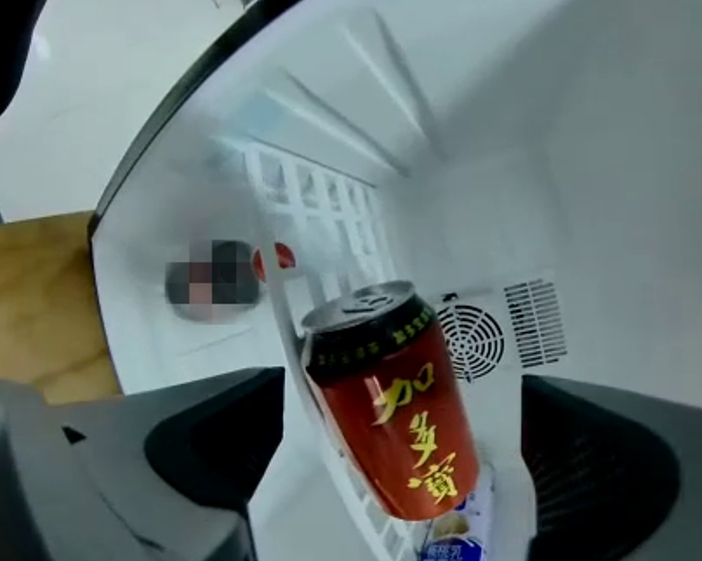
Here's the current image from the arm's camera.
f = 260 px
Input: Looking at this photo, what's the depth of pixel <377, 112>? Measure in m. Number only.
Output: 0.126
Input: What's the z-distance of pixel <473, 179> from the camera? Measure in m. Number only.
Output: 0.238
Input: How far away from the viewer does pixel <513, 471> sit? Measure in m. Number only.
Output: 0.232
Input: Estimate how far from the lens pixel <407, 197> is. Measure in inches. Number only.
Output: 10.4
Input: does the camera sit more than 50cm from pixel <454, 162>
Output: no
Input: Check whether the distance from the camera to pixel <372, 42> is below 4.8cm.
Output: no
